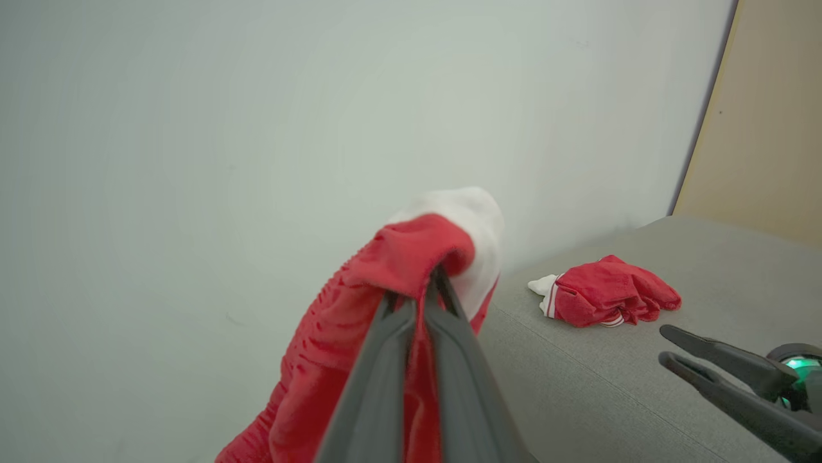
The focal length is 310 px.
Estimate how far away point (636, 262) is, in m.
0.727
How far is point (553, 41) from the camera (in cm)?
67.8
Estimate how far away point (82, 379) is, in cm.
41.3
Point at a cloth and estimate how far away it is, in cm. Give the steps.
Location: (606, 293)
Edge pixels: (540, 307), (663, 281)
Size in pixels = √((663 - 540)² + (307 - 281)²) = 126 px
Physical size ≈ 21.3 cm
Distance = focal length · physical size / size in pixels = 310 · 21.3 / 126 = 52.4 cm
